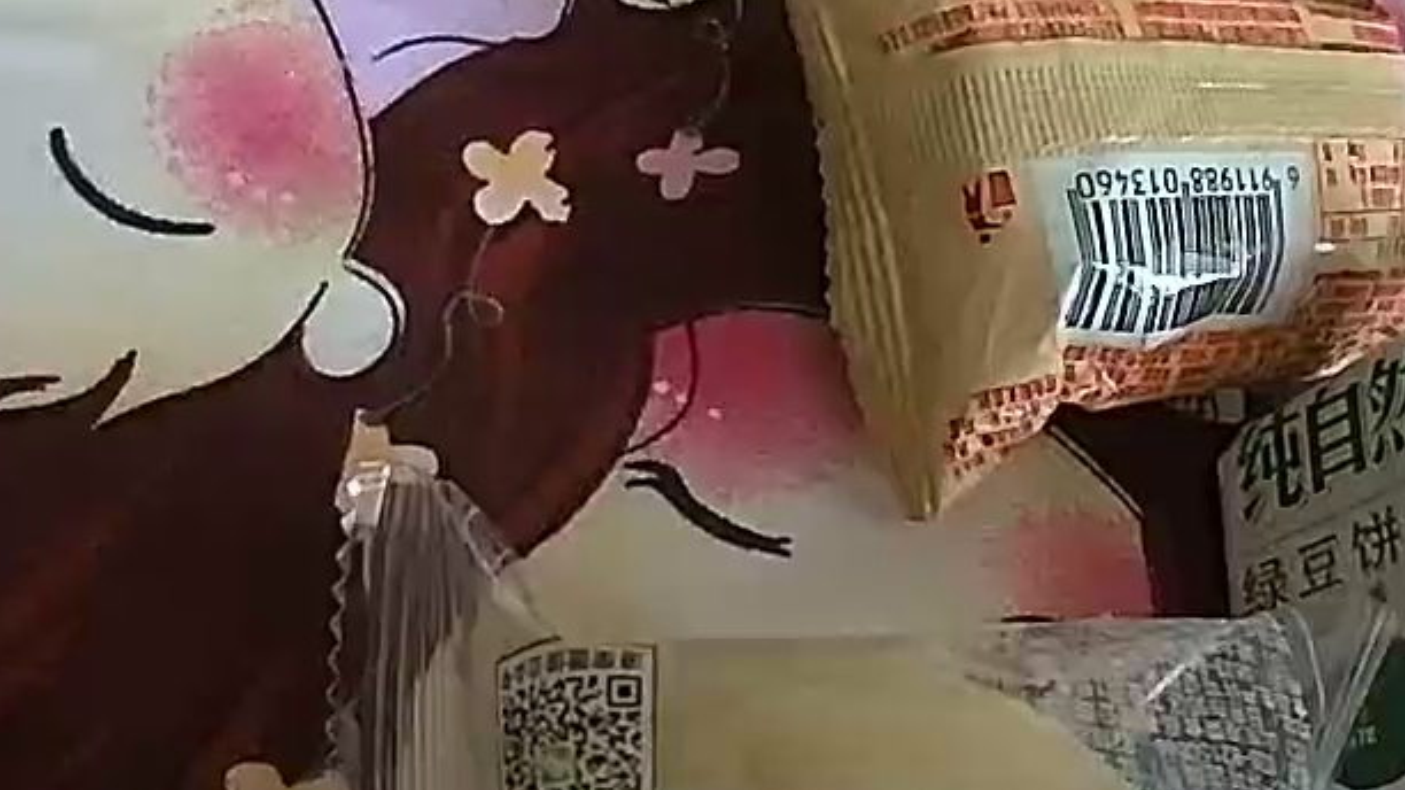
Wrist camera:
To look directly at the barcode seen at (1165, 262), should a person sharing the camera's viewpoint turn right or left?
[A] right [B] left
A
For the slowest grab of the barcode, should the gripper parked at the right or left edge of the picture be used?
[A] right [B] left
B
